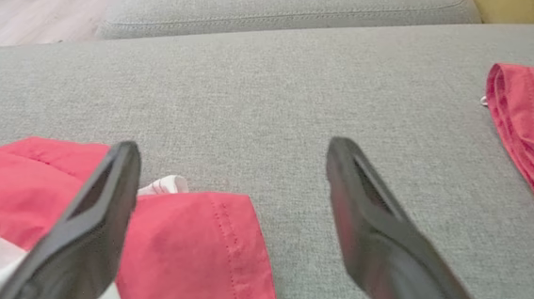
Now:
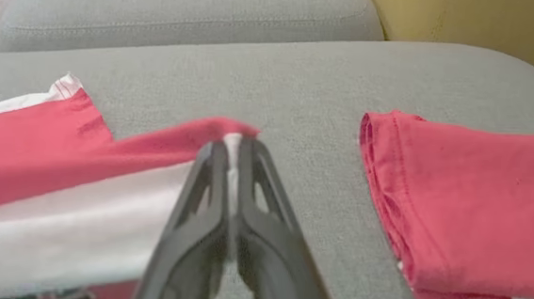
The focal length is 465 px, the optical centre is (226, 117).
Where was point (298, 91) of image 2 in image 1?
[408, 60]
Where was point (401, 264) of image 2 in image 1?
out of view
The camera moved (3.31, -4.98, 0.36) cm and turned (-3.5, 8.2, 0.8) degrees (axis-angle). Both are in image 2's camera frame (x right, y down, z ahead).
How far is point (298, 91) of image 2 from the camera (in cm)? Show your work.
Match in image 1: (408, 60)
Lens distortion: small
Corrected for the turn = (408, 60) rotated by (3.5, -8.2, -0.8) degrees = (335, 32)
Disparity in y = 32 - 91 = -59 px
Pixels from centre = 32 - 117 = -85 px
Depth = (focal length * move down - pixels from centre * move ahead) / disparity = (465 * (-4.98) - (-85) * 0.36) / (-59) = (-2315.7 - (-30.6)) / (-59) = -2285.1 / (-59) = 38.7 cm
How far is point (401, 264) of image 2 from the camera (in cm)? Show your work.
Match in image 1: out of view, so can't triangulate
Estimated depth ~ 24.6 cm
